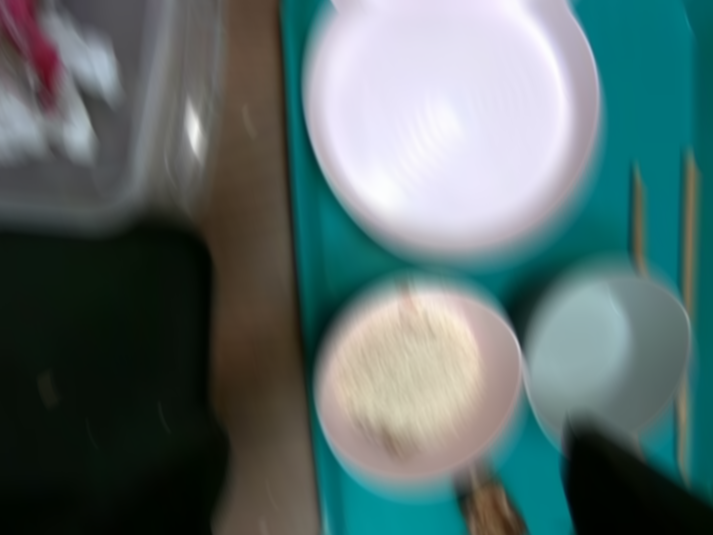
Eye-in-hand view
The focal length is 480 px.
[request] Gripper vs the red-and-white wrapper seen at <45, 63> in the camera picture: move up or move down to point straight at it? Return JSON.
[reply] {"estimate": "up"}
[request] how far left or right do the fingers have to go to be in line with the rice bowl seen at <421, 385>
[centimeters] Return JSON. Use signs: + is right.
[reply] {"right_cm": 1.4}
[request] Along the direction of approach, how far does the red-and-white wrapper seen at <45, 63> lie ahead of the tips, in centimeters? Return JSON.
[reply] {"estimate_cm": 13.7}
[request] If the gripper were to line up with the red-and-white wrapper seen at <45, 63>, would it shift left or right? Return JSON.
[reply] {"estimate": "left"}
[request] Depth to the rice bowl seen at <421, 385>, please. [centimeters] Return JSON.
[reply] {"estimate_cm": 30.0}
